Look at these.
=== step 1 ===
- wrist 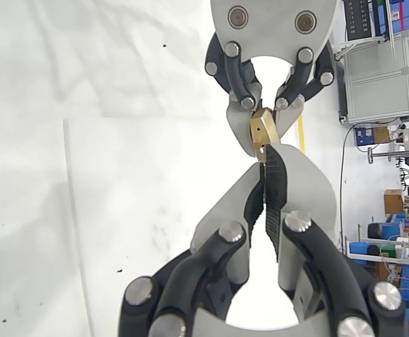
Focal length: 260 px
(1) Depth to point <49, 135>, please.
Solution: 21.2cm
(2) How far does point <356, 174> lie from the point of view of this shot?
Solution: 314.7cm
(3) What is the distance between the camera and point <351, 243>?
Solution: 276.6cm
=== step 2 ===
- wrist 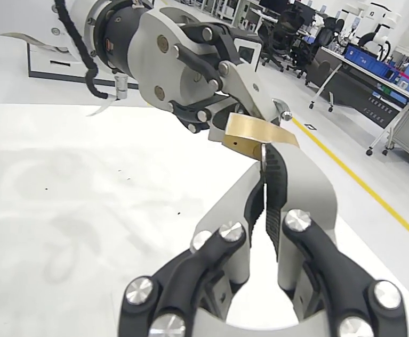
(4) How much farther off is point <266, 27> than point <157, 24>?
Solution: 408.8cm
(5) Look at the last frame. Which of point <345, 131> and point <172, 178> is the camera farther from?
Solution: point <345, 131>
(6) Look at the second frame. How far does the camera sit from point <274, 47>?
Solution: 431.8cm
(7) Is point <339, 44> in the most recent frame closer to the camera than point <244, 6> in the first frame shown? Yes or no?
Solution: no
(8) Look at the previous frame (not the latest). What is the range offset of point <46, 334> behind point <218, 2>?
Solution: 5.3cm
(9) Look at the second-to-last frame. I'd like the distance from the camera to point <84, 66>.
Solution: 23.0cm
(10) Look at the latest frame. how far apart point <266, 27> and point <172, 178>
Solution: 471.3cm
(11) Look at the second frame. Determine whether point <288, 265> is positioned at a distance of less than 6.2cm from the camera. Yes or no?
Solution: no
